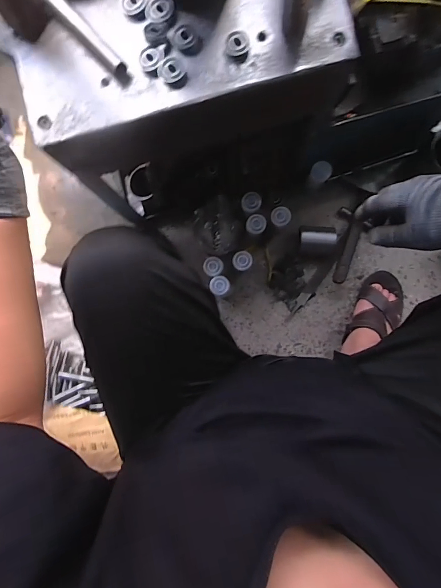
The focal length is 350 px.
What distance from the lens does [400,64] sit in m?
0.572

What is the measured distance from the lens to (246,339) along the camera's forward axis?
2.923ft

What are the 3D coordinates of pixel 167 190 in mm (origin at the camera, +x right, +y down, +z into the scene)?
(-129, -251, 847)

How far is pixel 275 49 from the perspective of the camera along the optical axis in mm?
478

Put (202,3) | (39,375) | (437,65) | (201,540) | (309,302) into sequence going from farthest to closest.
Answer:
(309,302) → (437,65) → (202,3) → (39,375) → (201,540)

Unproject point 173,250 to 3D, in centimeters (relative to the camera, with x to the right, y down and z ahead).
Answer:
(-12.2, -11.5, 91.4)

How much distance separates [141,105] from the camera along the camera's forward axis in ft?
1.581

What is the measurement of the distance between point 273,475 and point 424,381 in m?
0.294

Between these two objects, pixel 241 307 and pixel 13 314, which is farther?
pixel 241 307

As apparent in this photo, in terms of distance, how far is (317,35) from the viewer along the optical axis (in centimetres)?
47.2

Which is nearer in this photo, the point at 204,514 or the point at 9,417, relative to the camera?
the point at 204,514

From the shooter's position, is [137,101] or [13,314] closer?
[13,314]

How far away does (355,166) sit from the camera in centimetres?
90.8

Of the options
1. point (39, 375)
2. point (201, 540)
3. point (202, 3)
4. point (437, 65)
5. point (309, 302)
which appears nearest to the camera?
point (201, 540)

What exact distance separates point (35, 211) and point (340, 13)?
0.817 metres

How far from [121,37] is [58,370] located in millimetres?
696

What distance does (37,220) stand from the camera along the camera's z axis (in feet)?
3.056

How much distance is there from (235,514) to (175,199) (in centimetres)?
72.9

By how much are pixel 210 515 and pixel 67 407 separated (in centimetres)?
66.7

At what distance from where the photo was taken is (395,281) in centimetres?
84.5

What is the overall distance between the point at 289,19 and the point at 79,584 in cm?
60.3

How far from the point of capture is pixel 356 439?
321 mm

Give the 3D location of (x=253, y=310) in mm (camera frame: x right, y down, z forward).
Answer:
(86, 43, 893)
